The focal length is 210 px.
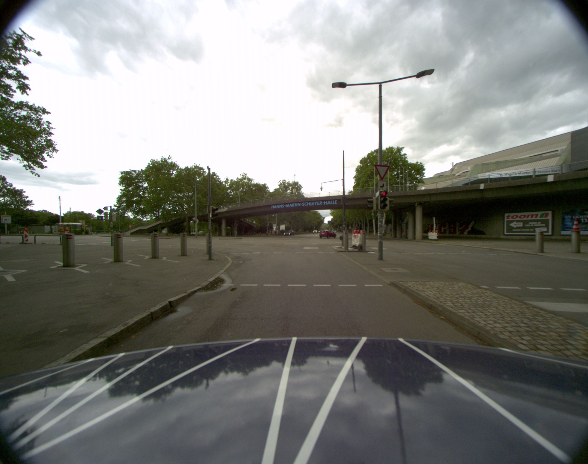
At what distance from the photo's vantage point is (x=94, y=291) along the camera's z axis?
544 centimetres

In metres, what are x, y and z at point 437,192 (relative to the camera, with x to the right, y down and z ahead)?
(17.74, -5.21, 25.64)

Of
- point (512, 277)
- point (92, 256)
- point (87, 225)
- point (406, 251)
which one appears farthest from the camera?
point (87, 225)

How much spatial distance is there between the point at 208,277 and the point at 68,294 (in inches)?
134

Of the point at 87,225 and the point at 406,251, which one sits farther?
the point at 87,225

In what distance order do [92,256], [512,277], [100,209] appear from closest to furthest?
[512,277] → [92,256] → [100,209]

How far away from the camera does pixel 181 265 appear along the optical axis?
961cm

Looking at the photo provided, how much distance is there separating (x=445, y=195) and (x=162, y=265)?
99.2 feet

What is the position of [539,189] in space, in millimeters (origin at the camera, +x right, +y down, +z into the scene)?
(23968, -4364, 20238)

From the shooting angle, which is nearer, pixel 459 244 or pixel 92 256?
pixel 92 256

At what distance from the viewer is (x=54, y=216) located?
4908cm

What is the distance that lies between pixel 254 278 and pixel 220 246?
1310 centimetres

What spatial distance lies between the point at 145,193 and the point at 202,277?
180ft

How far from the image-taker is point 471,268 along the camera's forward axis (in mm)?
8422

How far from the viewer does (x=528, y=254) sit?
507 inches

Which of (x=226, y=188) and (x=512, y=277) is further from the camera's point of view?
(x=226, y=188)

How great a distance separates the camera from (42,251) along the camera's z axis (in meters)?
14.3

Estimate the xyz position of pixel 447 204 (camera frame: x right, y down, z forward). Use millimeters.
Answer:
(21875, -4348, 29718)

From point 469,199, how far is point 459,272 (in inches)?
961

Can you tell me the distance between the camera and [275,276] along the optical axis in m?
7.63

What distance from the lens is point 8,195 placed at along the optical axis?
165 ft

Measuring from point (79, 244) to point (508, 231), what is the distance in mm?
48771

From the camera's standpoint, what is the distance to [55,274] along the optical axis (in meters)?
7.41
